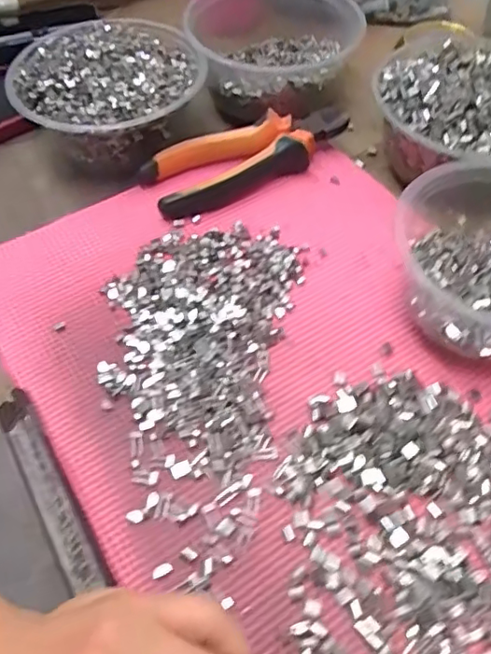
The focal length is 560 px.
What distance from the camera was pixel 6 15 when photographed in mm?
521

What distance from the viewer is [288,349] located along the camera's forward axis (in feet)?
1.042

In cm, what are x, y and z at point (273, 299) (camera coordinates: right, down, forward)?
(1.7, -1.6, 33.2)

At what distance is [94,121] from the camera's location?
366 mm

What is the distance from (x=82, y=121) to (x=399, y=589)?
0.324 m

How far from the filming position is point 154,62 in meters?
0.399

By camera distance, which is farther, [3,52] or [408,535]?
[3,52]

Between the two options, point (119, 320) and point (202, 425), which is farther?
point (119, 320)

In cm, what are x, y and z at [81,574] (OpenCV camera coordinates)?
(-7.0, 10.6, 24.0)

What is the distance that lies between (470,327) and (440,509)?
0.092 metres

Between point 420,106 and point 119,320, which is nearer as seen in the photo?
point 119,320

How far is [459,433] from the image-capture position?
0.278 m

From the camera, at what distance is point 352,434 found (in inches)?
11.02

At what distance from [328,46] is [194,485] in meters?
0.373

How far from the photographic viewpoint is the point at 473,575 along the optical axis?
0.244m

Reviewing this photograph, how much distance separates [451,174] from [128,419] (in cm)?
21.8

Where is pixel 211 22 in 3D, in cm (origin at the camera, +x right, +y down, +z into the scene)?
(-3.0, -26.7, 49.4)

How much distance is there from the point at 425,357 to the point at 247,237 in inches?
5.21

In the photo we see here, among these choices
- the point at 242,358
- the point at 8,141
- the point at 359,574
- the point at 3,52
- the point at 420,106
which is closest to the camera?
the point at 359,574

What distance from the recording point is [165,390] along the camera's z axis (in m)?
0.297

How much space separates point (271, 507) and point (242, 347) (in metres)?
0.089

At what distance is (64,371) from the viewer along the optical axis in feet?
1.007

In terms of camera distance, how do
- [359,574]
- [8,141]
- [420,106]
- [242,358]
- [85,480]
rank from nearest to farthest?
[359,574]
[85,480]
[242,358]
[420,106]
[8,141]
